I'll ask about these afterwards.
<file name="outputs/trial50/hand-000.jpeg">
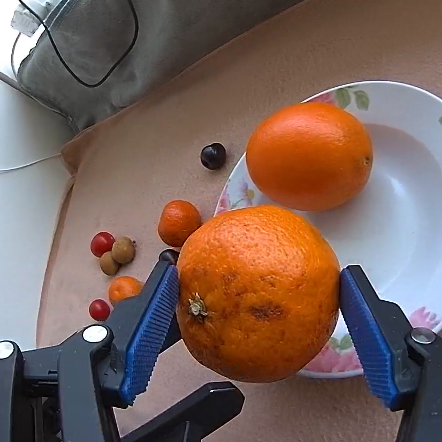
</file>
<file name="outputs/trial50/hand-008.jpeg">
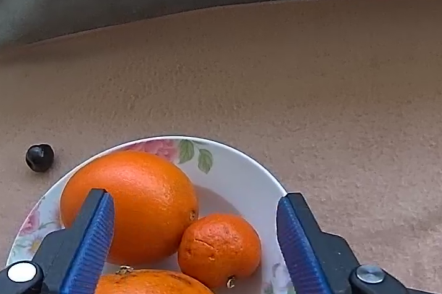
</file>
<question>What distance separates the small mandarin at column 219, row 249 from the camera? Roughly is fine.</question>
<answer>17cm</answer>
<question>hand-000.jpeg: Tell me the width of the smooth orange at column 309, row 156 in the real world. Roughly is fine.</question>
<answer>7cm</answer>
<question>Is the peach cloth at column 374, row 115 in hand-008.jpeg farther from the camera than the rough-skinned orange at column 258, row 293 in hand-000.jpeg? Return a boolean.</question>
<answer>True</answer>
